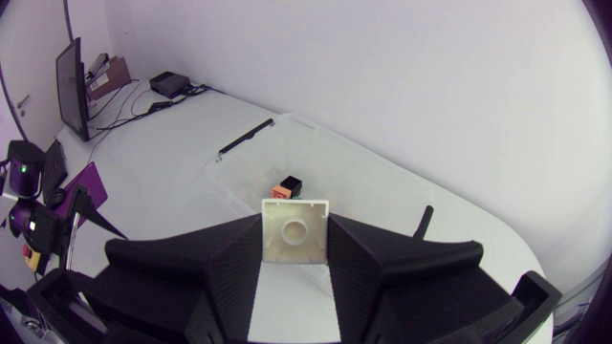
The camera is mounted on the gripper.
The image puts the pale brick at pixel (x=295, y=229) at a depth of 0.103 m.
The distance from the camera to point (x=301, y=98) comes out to 0.617 m.
Measured from the camera, point (x=272, y=290) is 0.322 m away.
